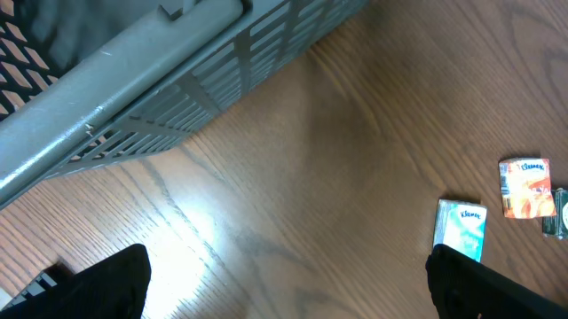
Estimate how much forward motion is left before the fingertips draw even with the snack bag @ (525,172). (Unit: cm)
24.2 cm
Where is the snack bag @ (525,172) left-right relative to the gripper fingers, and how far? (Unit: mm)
right by 298 mm
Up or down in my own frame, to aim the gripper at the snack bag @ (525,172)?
down
